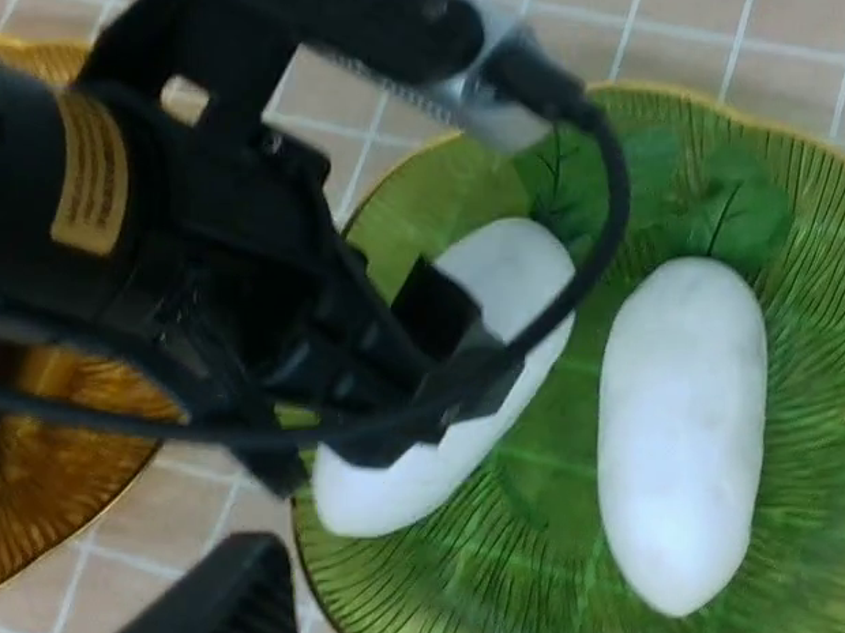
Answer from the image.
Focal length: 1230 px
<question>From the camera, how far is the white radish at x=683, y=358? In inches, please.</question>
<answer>17.0 in</answer>
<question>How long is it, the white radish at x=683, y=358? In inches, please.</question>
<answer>5.0 in</answer>
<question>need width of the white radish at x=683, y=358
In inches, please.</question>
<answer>2.3 in</answer>
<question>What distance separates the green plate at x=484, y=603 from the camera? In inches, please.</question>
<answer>18.1 in</answer>
